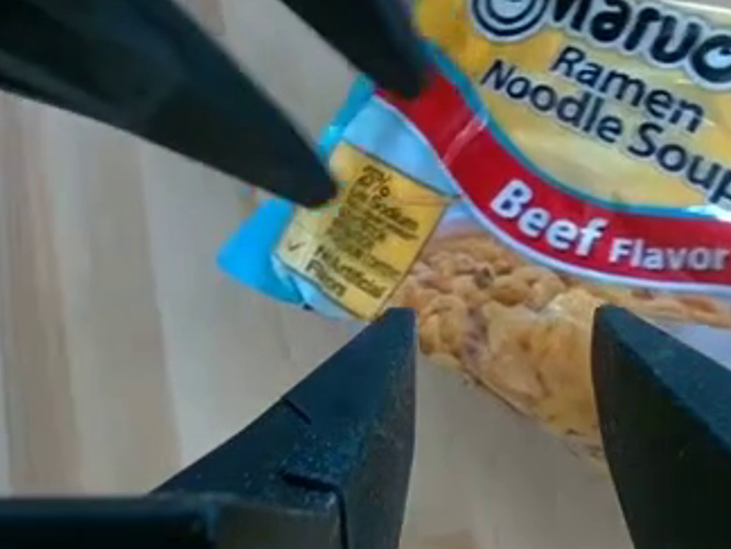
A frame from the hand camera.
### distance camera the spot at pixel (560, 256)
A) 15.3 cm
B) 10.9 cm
A) 15.3 cm

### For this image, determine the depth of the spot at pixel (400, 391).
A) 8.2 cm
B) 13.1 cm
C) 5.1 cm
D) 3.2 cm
A) 8.2 cm

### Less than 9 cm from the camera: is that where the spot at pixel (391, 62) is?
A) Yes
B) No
B) No

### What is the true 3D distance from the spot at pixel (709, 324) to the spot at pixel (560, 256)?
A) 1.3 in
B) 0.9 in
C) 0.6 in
A) 1.3 in

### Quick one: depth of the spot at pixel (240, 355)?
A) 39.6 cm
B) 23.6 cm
B) 23.6 cm

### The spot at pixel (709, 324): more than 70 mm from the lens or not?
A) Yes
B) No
A) Yes

